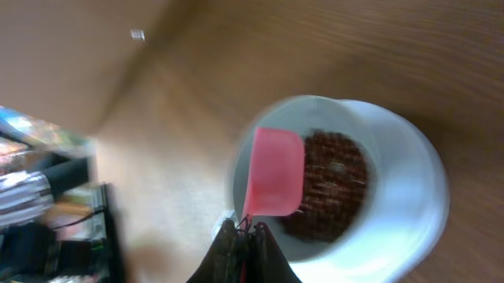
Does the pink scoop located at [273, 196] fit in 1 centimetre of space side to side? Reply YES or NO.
NO.
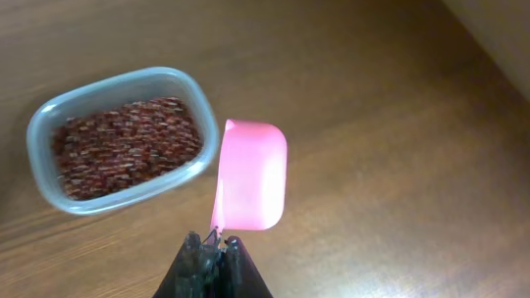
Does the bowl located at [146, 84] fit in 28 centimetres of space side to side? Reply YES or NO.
YES.
